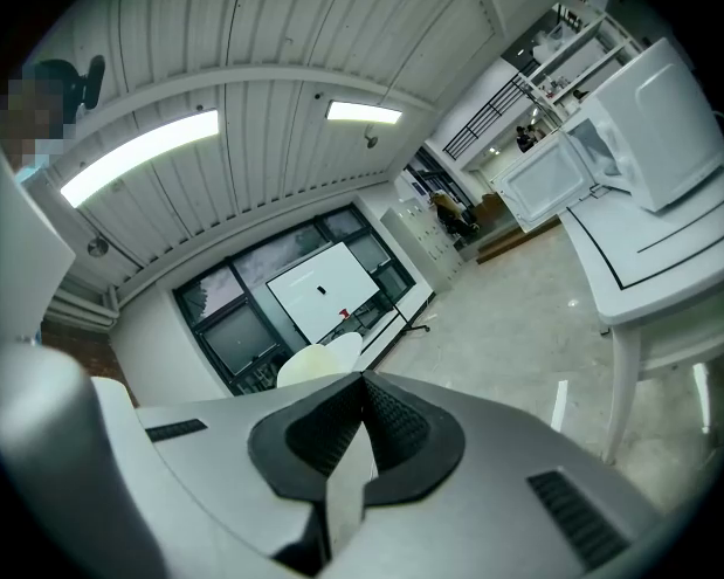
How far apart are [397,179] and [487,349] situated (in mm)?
4346

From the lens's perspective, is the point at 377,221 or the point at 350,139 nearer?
the point at 350,139

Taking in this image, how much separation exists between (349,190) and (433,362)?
127.86 inches

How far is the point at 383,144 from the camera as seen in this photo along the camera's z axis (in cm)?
271.3

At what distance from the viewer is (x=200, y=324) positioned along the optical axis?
193.4 cm

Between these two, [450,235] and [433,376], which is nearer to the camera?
[433,376]

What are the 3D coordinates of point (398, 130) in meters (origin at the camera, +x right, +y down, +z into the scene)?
(0.655, -2.882, 2.517)

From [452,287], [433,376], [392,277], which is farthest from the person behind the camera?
[392,277]

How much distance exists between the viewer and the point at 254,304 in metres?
2.311

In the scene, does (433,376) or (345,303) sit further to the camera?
(345,303)

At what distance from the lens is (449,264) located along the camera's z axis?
309.9 cm

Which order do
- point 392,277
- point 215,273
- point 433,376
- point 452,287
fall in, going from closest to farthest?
1. point 433,376
2. point 215,273
3. point 452,287
4. point 392,277

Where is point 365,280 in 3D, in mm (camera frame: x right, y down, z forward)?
(49, -131, 2464)

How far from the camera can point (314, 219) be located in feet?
10.299

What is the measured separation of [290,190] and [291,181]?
17.1 centimetres

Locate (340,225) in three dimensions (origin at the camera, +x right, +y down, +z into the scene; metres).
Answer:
(-0.420, -1.282, 3.389)

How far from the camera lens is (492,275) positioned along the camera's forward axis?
2194mm

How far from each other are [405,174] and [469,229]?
231.1cm

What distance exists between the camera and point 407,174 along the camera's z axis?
4.349 meters

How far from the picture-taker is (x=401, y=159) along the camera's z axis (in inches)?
131.22

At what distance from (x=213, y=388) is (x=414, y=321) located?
121.65 inches

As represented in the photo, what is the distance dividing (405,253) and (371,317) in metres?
1.398

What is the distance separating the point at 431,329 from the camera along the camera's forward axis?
2.307m
